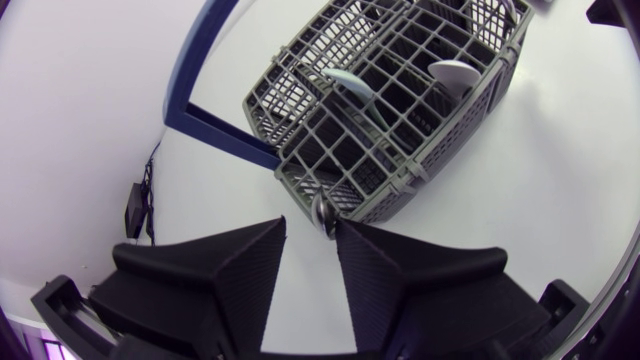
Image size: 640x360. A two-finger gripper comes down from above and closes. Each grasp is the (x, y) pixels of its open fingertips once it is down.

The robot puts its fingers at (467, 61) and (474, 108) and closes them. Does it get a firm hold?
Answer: Yes

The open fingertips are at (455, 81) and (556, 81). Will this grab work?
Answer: No

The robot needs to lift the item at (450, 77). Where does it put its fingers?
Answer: [[397, 89], [511, 79]]

